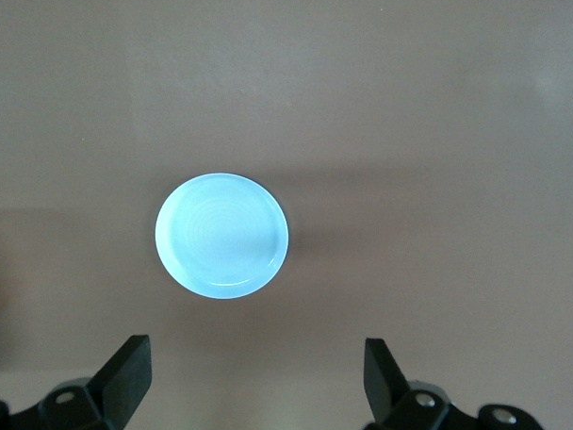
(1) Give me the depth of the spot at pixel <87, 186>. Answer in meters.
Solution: Approx. 0.499 m.
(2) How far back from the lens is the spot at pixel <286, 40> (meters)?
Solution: Approx. 0.467 m.
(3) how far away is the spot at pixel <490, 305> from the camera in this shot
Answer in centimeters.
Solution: Approx. 58.0 cm.
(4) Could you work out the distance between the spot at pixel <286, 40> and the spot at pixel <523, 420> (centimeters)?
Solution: Approx. 46.9 cm.
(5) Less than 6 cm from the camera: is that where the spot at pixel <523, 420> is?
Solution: Nope.
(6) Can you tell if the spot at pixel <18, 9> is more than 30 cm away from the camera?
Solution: Yep.
